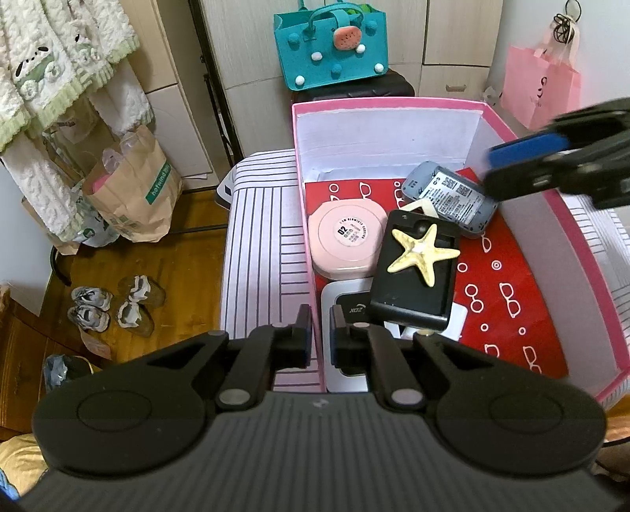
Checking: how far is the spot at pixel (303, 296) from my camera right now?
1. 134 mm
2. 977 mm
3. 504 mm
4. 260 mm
4

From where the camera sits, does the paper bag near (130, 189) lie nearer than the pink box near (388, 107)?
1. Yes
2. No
2

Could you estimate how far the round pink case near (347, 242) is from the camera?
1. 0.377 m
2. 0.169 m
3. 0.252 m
3

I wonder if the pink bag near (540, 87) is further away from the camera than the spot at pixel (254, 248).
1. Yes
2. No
1

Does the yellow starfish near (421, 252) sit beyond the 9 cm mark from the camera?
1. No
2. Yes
2

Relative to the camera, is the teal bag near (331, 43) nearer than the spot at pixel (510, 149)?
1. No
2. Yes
1

